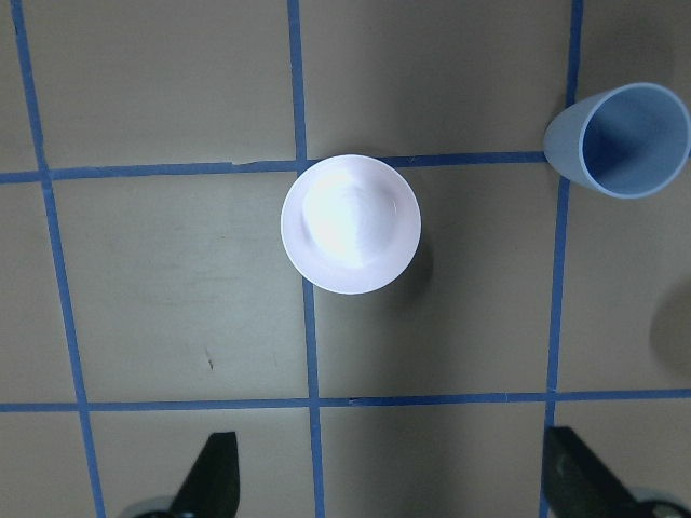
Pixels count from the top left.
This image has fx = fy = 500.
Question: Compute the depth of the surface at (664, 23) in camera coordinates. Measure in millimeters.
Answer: 424

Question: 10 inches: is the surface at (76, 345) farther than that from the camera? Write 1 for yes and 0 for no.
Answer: 1

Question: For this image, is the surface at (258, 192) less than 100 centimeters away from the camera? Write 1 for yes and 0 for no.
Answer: 1

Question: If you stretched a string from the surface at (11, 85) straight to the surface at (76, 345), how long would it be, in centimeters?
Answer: 25.0

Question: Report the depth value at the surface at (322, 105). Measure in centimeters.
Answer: 44.4

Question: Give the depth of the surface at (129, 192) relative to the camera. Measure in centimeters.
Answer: 46.6

